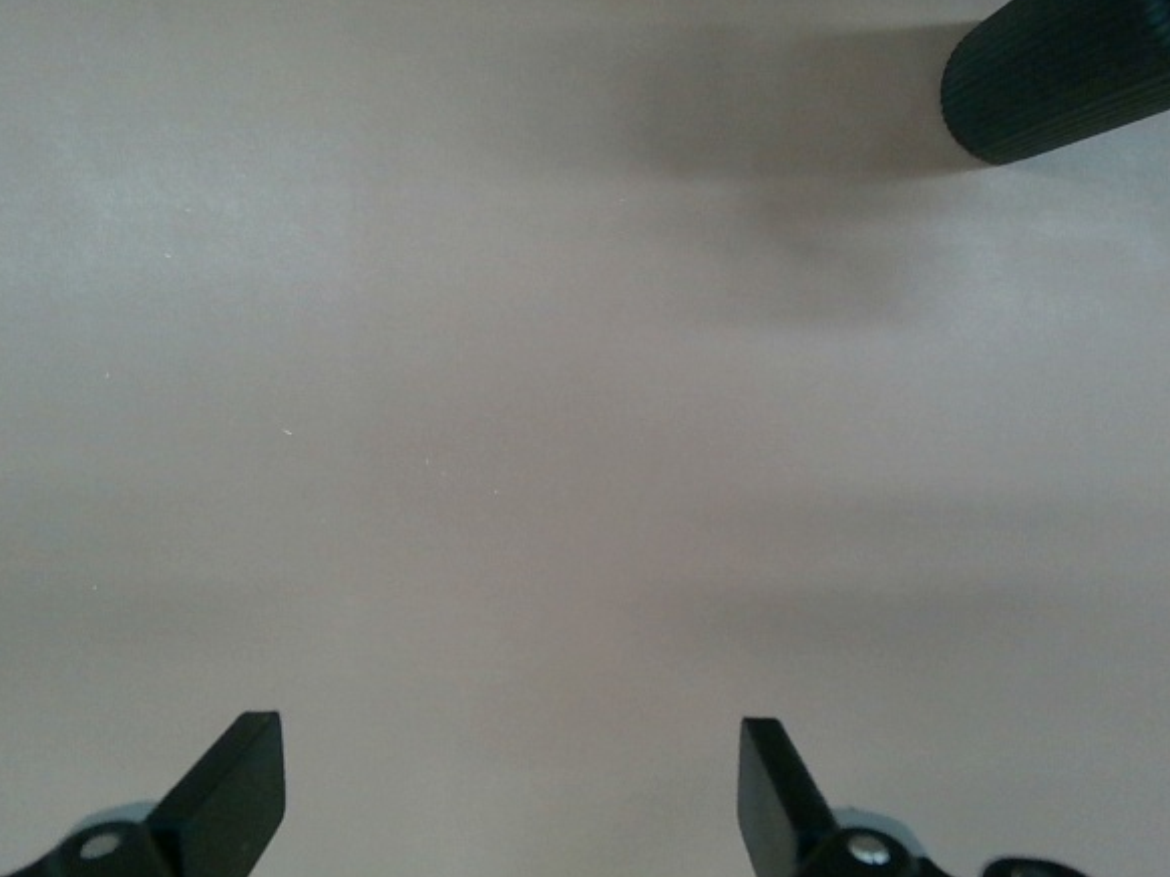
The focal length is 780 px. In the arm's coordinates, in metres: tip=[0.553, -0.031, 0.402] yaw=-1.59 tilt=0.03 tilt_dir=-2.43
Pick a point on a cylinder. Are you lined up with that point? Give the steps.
Cylinder: pixel (1076, 59)
Going straight down, the gripper lands at: (539, 461)
Error right in the image ≈ 0.274 m
Error up in the image ≈ 0.221 m
Image right, in the arm's axes = (cos(yaw), sin(yaw)) = (cos(-1.59), sin(-1.59)) = (-0.019, -1.000)
Image up, in the arm's axes = (-sin(yaw), cos(yaw)) = (1.000, -0.019)
Move = error right · image right + error up · image up = 0.274 · (-0.019, -1.000) + 0.221 · (1.000, -0.019) = (0.216, -0.278) m
New position = tip + move = (0.553, -0.031) + (0.216, -0.278) = (0.769, -0.309) m
Length of the move = √(0.216² + (-0.278)²) = 0.352 m
Lined up (within 0.02 m)? 0.352 ≥ 0.02, so no
